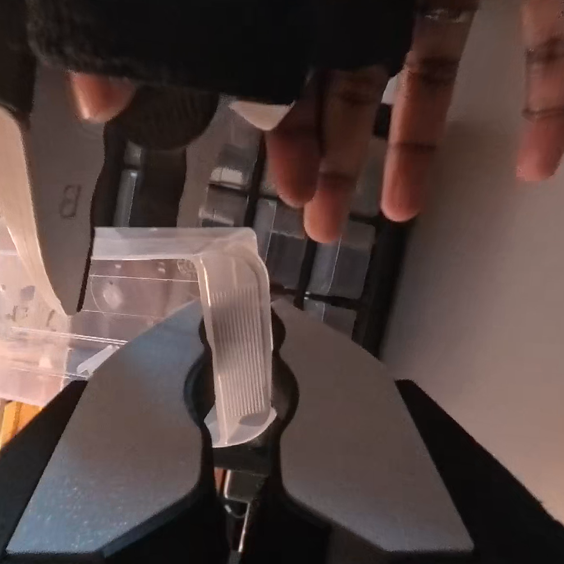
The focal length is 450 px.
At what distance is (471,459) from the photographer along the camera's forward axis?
0.076 metres

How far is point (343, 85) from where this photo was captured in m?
0.128

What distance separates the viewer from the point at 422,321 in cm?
27.2

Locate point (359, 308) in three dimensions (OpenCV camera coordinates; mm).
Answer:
(53, 22, 328)

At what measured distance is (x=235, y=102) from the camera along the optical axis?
128 millimetres

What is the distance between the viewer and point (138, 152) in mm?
302

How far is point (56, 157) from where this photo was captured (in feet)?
0.298

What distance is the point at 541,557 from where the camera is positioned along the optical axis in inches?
2.39

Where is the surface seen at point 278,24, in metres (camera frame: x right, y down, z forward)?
(-0.001, -0.037, 0.073)

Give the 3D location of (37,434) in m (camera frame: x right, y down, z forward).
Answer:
(-0.044, 0.028, 0.075)

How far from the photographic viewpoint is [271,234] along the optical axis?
1.039 feet

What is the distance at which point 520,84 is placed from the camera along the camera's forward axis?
0.237 meters
